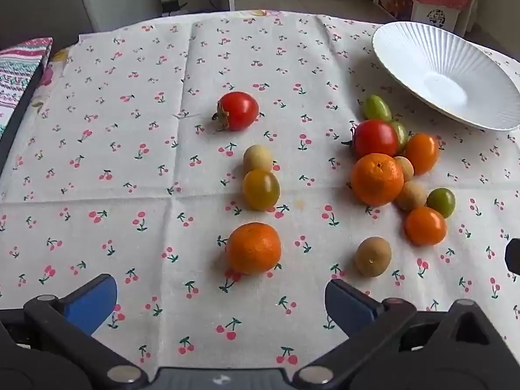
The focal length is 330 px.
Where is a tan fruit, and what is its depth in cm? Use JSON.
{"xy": [414, 195], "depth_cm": 23.2}
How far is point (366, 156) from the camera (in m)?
0.24
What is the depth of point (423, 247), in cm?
22.5
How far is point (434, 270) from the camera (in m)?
0.21
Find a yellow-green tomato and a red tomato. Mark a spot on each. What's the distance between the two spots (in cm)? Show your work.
Yellow-green tomato: pixel (261, 187), depth ≈ 24.2 cm
Red tomato: pixel (236, 108), depth ≈ 28.5 cm
Difference across the image ≈ 7.6 cm
Depth difference = 28.5 − 24.2 = 4.3 cm
Total distance = √(difference across the image² + depth difference²) = √(7.6² + 4.3²) = 8.7 cm
